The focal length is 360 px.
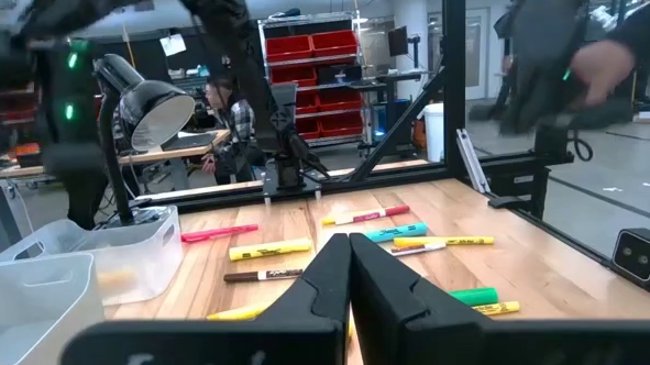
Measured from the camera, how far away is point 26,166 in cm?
192.1

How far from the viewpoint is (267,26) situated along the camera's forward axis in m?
4.37

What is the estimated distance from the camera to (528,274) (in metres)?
0.42

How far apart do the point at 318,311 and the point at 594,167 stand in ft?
13.52

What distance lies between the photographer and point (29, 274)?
404 mm

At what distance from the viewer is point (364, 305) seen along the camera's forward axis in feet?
0.27

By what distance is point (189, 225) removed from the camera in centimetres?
67.7

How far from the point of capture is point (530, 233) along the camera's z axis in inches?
20.33

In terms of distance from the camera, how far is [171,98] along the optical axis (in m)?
0.55

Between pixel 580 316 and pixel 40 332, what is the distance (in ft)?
1.91

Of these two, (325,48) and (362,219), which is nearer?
(362,219)

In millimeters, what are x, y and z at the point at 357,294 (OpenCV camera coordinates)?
(8, 28, 89)

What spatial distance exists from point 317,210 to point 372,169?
0.17 m

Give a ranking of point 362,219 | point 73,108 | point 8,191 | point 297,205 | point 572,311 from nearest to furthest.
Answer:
point 572,311 → point 73,108 → point 362,219 → point 297,205 → point 8,191

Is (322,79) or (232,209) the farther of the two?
(322,79)

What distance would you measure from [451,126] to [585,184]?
2924 millimetres

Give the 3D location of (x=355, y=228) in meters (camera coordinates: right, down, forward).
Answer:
(0.051, 0.076, 0.593)

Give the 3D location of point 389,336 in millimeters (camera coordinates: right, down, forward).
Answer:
(12, 29, 67)

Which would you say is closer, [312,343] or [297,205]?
[312,343]

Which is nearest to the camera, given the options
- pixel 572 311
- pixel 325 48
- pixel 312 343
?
pixel 312 343

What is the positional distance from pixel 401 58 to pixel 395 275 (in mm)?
4571

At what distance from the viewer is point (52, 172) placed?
15.08 inches

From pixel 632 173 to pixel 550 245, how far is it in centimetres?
353.4
